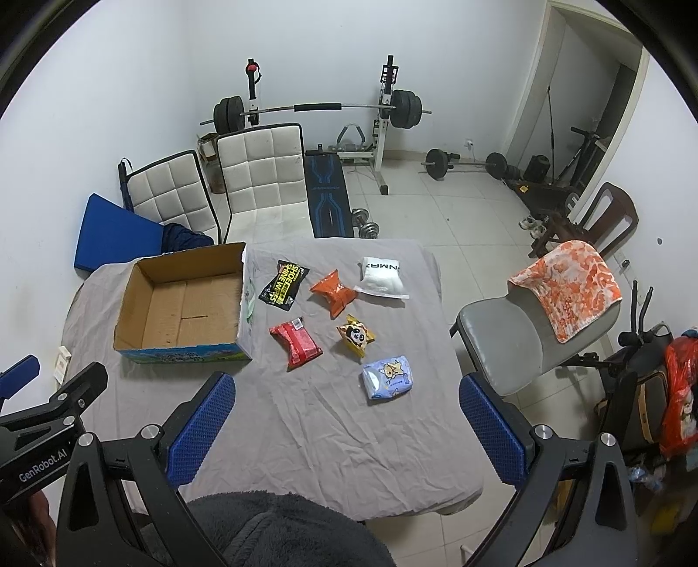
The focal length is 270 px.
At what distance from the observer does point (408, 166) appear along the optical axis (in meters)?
2.292

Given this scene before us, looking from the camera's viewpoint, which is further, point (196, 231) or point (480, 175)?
point (480, 175)

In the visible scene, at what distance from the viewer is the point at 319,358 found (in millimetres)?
554

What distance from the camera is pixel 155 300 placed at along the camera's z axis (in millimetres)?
596

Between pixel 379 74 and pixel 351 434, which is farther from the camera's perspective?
pixel 379 74

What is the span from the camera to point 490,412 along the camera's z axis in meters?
0.087

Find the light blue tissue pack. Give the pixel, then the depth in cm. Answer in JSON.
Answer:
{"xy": [387, 377], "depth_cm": 51.8}

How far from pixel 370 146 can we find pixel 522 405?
2.291m

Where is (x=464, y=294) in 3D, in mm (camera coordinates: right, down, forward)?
(713, -15, 1532)

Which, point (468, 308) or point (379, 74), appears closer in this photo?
point (468, 308)

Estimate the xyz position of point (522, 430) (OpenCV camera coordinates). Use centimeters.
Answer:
(6.2, 4.7, 7.1)

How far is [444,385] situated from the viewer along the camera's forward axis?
52.9cm

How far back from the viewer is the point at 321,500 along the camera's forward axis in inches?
15.72

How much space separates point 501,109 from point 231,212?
2619 millimetres

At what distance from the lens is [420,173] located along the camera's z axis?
2250 millimetres

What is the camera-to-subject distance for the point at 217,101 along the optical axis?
4.873ft

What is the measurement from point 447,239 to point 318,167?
108.6 centimetres

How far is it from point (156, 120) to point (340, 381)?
1.641 meters
